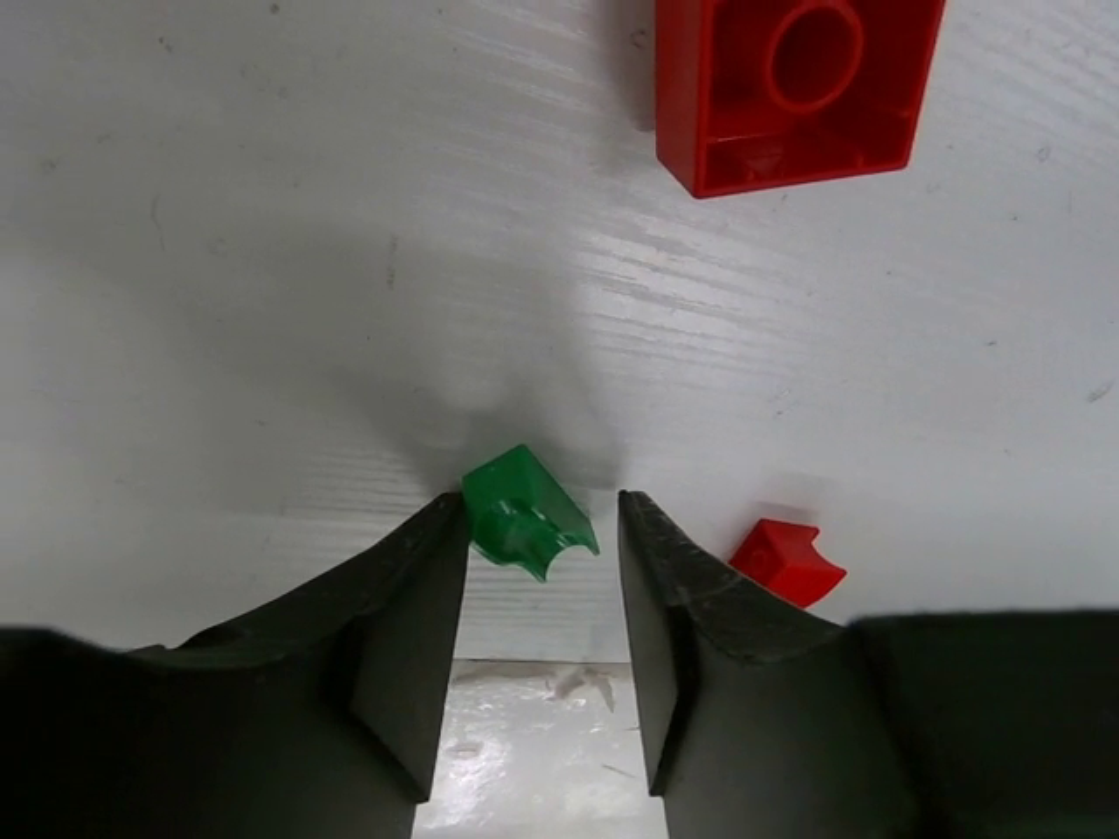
Distance between the red brick at (x=796, y=88) and the small red lego at (x=787, y=560) please
[A] 7 centimeters
[B] 17 centimeters
[C] 11 centimeters
[C] 11 centimeters
Looking at the picture, what's the actual width of the small green lego at (x=521, y=513)?
[A] 2 centimeters
[B] 1 centimeter
[A] 2 centimeters
